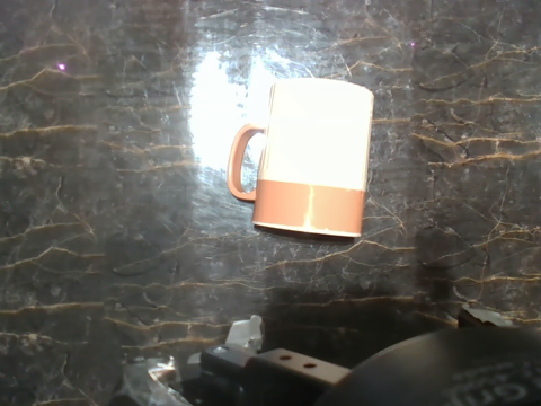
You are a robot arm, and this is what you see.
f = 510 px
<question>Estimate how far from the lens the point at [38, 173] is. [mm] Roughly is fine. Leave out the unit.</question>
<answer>424</answer>
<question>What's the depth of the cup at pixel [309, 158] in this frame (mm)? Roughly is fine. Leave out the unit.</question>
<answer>349</answer>
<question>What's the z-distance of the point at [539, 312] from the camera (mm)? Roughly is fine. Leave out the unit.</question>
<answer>426</answer>
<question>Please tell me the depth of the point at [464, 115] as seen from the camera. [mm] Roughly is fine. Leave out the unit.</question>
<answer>422</answer>
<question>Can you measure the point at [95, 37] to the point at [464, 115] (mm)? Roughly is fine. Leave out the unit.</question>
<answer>311</answer>
